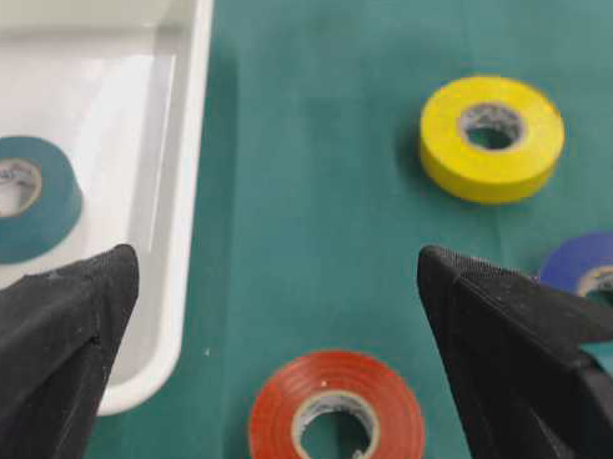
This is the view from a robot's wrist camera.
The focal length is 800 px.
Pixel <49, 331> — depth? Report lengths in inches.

Roughly 4.5 in.

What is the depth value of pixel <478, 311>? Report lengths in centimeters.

Looks like 13.1 cm.

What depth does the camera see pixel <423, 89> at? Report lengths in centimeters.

Looks like 47.0 cm.

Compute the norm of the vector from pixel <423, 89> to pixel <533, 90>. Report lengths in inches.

My estimate is 2.5 in.

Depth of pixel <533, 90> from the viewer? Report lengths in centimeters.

It's roughly 44.1 cm from the lens.

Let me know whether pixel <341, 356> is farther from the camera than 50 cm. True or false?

false

